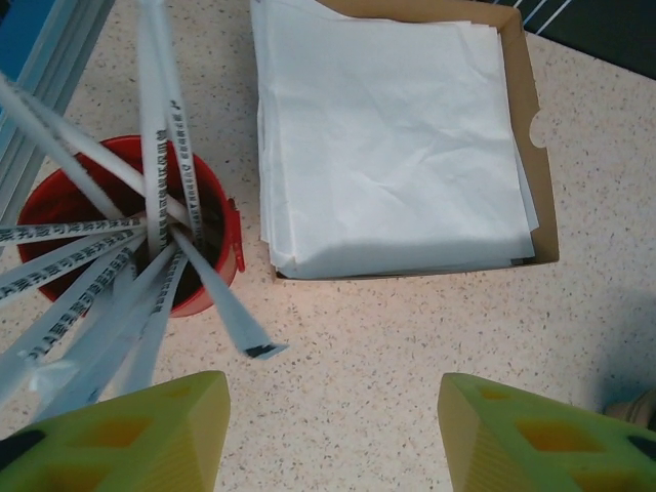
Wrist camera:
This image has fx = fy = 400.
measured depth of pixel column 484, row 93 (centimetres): 33.2
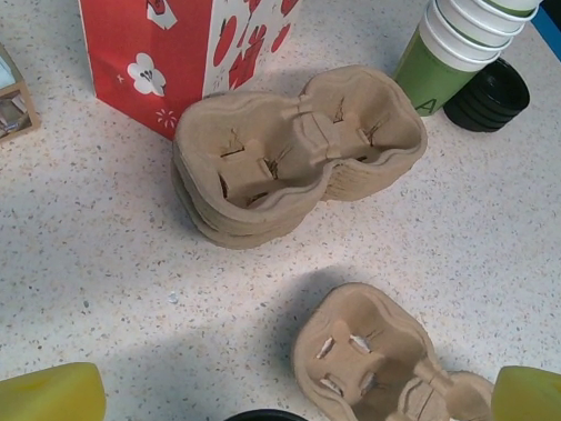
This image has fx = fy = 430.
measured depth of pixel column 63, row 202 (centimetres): 35.6
